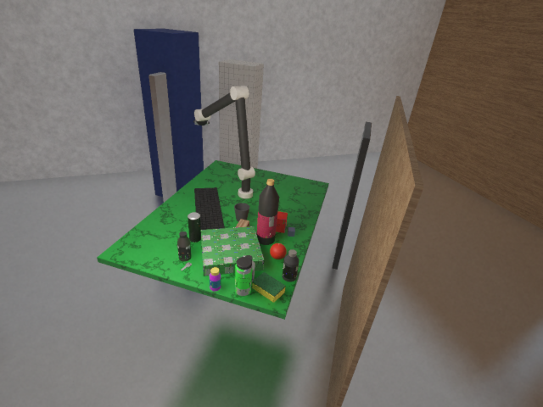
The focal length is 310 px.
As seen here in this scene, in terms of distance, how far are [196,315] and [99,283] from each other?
2.583 feet

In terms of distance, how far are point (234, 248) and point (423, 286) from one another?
1.90 meters

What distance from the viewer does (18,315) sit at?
6.590 feet

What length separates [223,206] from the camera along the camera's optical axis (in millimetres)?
1689

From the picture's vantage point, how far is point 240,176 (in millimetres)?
1727

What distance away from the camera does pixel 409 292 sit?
245.4 centimetres

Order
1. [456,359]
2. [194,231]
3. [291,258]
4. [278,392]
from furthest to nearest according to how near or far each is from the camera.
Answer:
[456,359]
[278,392]
[194,231]
[291,258]

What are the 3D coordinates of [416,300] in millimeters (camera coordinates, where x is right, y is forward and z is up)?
(1104, 2384, -742)

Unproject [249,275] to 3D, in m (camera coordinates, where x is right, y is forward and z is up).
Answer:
(-0.081, 1.119, -0.260)

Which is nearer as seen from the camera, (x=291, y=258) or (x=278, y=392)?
(x=291, y=258)

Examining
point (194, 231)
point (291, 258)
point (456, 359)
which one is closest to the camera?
point (291, 258)

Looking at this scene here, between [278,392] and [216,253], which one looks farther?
[278,392]

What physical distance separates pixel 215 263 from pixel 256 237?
237 millimetres

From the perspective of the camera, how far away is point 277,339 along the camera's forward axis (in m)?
2.00

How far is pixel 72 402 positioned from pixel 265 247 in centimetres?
130.3

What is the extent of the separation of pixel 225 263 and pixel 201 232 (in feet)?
0.75

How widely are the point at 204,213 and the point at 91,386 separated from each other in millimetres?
1124

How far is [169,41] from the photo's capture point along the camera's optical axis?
8.320ft

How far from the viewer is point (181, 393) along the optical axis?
1682 mm

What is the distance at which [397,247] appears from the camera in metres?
0.84

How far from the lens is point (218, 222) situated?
5.018ft

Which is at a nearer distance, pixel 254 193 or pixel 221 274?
pixel 221 274

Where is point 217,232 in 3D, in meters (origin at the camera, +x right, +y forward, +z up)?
(-0.241, 1.394, -0.131)
